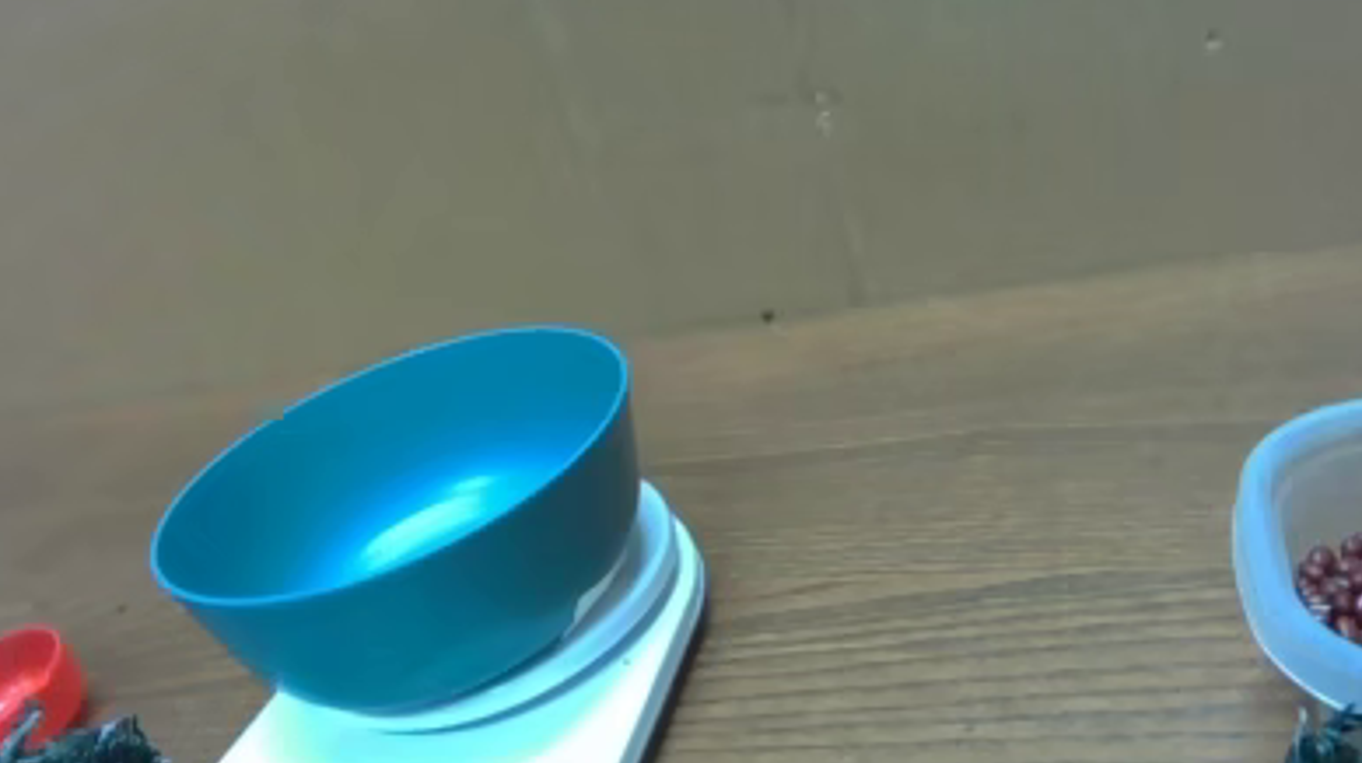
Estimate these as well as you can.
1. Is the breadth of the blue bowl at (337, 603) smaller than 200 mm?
Yes.
